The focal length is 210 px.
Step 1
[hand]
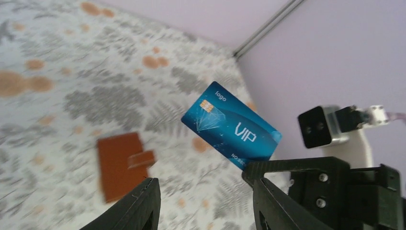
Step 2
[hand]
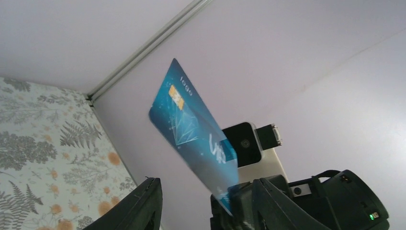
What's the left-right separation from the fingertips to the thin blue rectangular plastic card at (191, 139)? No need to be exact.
Left 8 mm
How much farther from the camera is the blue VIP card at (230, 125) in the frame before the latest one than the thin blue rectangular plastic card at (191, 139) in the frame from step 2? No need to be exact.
93 mm
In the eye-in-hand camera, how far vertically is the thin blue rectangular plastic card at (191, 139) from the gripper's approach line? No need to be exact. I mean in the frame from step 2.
Up 21 mm
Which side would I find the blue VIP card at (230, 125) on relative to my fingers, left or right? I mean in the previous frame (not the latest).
Right
